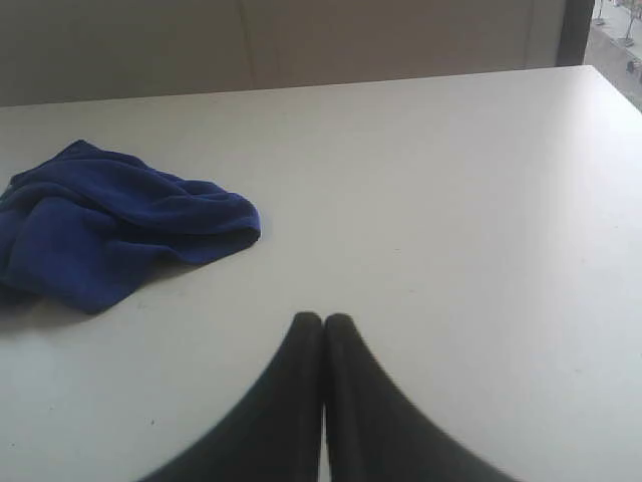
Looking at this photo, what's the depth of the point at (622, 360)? 29.6 centimetres
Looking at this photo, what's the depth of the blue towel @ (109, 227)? 40.6 centimetres
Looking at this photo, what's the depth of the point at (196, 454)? 6.4 centimetres
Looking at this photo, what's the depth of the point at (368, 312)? 34.9 centimetres
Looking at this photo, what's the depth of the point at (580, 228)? 40.0 centimetres
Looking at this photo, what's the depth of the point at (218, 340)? 34.2 centimetres
